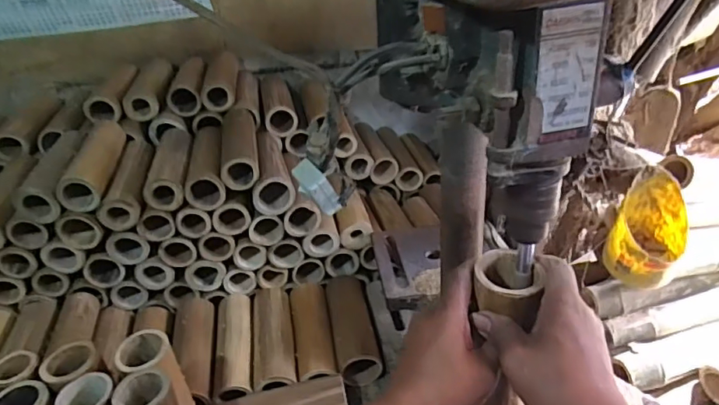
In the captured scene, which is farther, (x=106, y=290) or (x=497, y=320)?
(x=106, y=290)

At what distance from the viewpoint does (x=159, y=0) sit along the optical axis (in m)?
0.883

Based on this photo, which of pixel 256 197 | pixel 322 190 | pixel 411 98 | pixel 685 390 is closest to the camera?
pixel 322 190

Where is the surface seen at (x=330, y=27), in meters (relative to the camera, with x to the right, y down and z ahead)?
(-0.057, -0.340, 1.001)

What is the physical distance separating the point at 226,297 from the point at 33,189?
30.1 cm

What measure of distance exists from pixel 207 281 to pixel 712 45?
4.216 ft

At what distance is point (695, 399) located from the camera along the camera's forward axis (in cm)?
79.0

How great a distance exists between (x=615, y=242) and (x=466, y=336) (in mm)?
407

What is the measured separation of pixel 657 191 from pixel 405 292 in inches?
15.07

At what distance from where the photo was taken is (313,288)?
0.816 metres

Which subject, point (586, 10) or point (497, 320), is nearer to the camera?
point (586, 10)

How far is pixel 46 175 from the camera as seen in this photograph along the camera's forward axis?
687 mm

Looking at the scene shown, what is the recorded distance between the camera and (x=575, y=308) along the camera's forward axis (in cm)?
37.7

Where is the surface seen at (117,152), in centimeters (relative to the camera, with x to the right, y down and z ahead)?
(-36.1, -7.5, 76.7)

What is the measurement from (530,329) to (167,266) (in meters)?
0.548

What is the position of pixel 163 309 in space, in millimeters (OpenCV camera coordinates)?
(-302, 164, 789)

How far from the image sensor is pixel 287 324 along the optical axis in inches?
29.85

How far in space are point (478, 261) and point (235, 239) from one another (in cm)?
42.6

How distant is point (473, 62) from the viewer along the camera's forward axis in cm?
38.8

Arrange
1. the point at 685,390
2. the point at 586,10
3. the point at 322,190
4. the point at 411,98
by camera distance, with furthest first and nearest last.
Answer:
the point at 685,390 > the point at 411,98 > the point at 322,190 > the point at 586,10

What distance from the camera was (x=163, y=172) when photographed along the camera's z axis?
0.698 metres

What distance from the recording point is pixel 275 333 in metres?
0.722

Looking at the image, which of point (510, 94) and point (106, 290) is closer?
point (510, 94)
